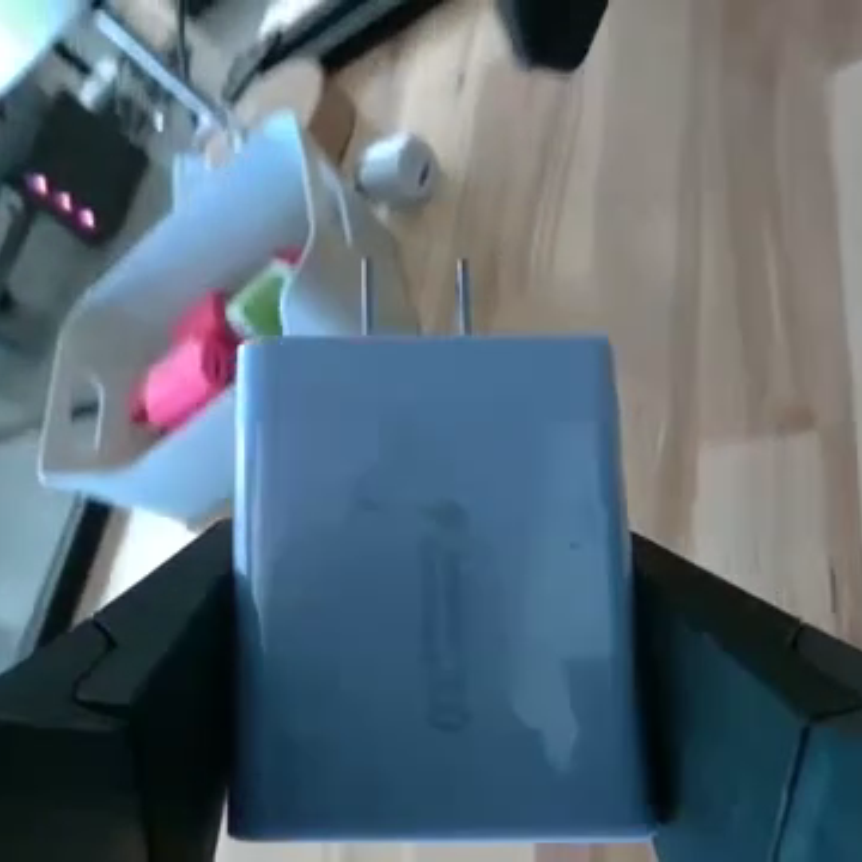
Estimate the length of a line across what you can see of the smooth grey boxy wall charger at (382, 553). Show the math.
Physical size ≈ 4.3 cm
Edge pixels: (235, 552), (628, 555)
Size in the image = √((628 − 235)² + (555 − 552)²) = 393 px
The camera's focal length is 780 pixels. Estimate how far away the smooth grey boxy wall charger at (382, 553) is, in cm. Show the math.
Depth = focal length × physical size / size in the image = 780 × 4.3 / 393 = 8.5 cm
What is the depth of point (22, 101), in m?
3.298
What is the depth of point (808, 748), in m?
0.060
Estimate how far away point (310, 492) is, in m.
0.086
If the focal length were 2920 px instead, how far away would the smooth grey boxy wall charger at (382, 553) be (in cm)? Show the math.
Depth = focal length × physical size / size in the image = 2920 × 4.3 / 393 = 31.9 cm
